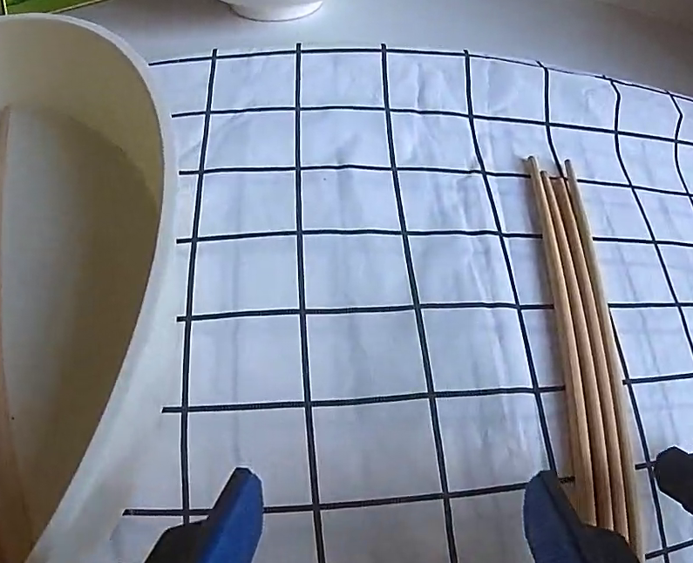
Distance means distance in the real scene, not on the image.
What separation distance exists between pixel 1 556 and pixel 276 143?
0.707ft

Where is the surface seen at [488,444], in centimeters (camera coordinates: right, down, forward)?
(5.3, 6.1, 19.0)

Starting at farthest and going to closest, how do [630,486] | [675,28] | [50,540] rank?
[675,28], [630,486], [50,540]

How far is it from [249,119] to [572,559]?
243 mm

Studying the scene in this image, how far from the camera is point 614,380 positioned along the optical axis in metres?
0.205

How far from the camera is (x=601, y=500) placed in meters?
0.177

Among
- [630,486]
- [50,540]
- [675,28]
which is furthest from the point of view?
[675,28]

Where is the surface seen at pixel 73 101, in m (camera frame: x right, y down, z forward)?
(-0.130, -0.088, 0.221)

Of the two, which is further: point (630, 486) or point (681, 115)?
point (681, 115)

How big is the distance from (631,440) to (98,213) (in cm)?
24.2

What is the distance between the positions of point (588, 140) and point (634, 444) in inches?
6.99

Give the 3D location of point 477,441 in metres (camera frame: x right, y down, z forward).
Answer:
(0.049, 0.060, 0.190)

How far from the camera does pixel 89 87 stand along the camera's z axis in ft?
0.680

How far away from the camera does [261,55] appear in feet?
0.902

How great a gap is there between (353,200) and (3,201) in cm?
16.4

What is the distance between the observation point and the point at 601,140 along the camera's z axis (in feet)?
0.931

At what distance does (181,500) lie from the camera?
171 millimetres

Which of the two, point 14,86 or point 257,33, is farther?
point 257,33

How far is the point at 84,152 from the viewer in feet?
0.726

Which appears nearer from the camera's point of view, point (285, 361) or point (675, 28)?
point (285, 361)

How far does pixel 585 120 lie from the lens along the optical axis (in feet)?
0.929

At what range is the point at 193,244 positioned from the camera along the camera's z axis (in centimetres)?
22.8

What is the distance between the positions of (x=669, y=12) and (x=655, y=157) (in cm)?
25.7
